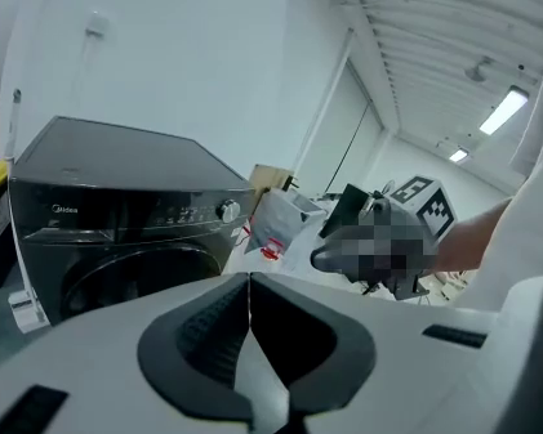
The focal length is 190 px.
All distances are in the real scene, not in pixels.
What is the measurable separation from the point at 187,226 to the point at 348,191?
308.0 centimetres

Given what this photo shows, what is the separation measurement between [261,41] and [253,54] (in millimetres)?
109

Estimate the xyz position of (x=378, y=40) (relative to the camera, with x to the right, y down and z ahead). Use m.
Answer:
(1.363, -2.011, 1.610)

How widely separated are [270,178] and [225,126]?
29.91 inches

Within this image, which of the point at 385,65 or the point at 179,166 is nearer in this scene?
the point at 179,166

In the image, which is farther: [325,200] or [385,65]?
[325,200]

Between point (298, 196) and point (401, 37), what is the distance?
2.13 meters

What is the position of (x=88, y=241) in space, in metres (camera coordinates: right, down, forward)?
(-0.357, 0.065, 0.293)

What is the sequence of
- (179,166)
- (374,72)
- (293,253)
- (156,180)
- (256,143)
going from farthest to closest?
(374,72), (293,253), (256,143), (179,166), (156,180)

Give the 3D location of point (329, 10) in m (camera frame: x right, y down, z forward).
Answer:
(0.589, -1.782, 1.128)

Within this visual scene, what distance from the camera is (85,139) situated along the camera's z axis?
0.36 m

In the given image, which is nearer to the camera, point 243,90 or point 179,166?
point 179,166

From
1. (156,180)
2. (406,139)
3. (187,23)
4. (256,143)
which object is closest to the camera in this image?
(156,180)

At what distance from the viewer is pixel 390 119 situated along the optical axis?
382.8cm

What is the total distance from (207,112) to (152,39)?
0.52 meters

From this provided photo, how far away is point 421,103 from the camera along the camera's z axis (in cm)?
257.6

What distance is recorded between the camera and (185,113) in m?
0.94

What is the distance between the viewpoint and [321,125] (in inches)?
86.83

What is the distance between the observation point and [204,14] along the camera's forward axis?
25.20 inches

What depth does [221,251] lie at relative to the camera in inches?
25.19

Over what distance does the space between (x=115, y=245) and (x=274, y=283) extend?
0.41 metres

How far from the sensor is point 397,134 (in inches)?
172.37

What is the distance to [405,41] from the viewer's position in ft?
4.59
